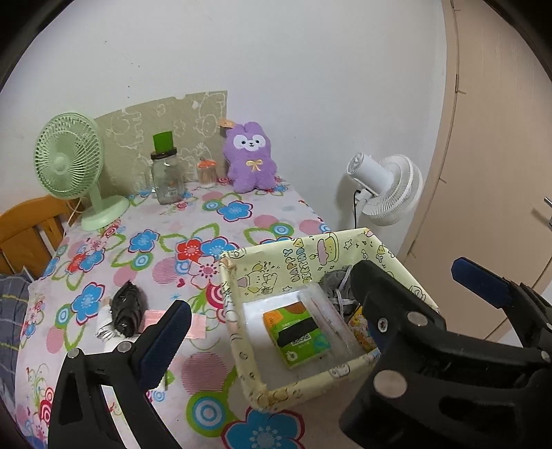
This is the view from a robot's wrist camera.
[request] How far does the yellow cartoon-printed storage box located at (300, 266) lie from the point of view of this shot?
[reply] Approx. 261 mm
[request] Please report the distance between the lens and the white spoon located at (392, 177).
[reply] I can't find the white spoon in this picture.
[request] If I'm looking through this camera, how far away is the spot at (376, 304)?
[reply] Approx. 67 mm
[request] How much distance separates the camera from the spot at (362, 277)?
[reply] Approx. 87 mm
[request] I'm trying to tell which is farther from the camera, the spot at (416, 211) or the floral-clothed counter located at (166, 242).
[reply] The spot at (416, 211)
